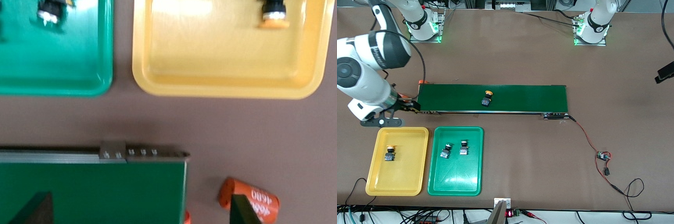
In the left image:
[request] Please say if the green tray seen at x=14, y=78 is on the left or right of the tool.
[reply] Going by the photo, left.
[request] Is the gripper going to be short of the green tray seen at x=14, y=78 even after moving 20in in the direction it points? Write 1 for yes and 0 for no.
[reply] 0
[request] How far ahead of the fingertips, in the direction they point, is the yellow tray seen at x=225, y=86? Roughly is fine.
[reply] Estimated 10in.
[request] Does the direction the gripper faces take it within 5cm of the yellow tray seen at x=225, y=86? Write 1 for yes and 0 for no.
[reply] 0
